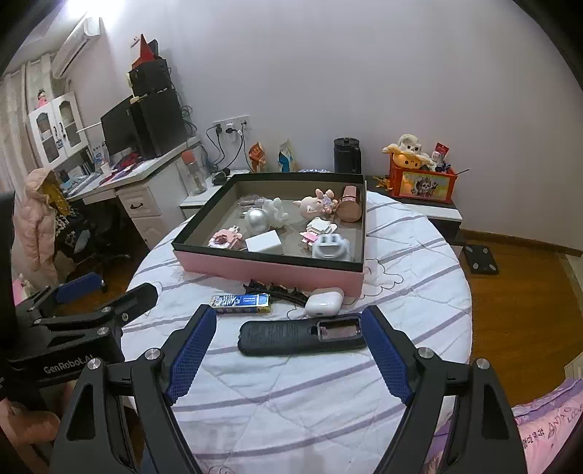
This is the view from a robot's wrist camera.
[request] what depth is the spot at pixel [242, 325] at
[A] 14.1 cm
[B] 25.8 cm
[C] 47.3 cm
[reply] [B] 25.8 cm
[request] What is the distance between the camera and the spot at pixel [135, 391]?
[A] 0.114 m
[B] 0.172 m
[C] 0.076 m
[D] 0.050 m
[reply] [D] 0.050 m
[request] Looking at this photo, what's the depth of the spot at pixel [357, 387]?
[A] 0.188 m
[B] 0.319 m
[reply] [A] 0.188 m
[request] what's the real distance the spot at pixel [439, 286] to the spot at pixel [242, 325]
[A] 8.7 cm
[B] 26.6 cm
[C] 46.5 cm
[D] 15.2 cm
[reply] [B] 26.6 cm
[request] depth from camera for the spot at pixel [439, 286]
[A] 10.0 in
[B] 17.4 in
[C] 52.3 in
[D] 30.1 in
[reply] [A] 10.0 in
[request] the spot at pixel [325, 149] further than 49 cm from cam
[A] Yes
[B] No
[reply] [A] Yes
